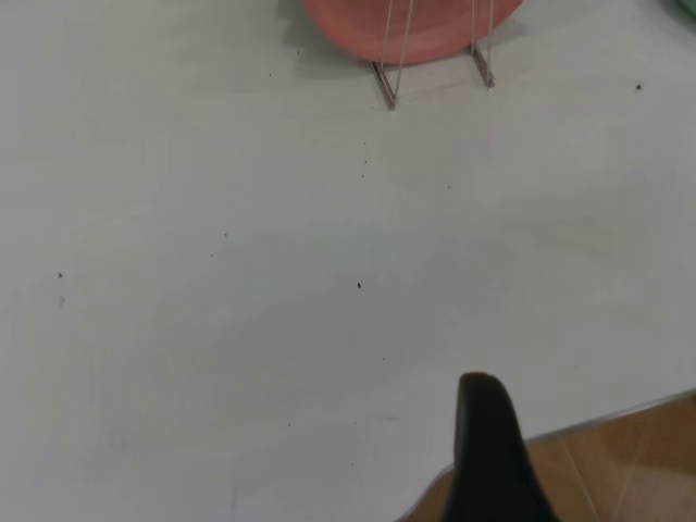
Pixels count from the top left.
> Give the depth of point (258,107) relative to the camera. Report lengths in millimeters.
518
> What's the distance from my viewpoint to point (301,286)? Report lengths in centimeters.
43.8
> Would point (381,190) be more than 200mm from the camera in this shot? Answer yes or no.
Yes
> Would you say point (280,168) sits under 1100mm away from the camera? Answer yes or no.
Yes
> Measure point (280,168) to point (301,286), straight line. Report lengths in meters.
0.102
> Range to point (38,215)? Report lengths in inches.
18.7
